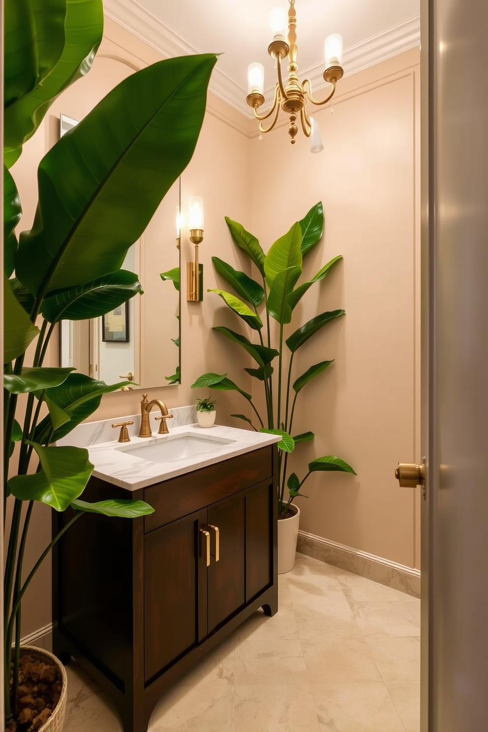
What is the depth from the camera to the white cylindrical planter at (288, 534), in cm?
228.5
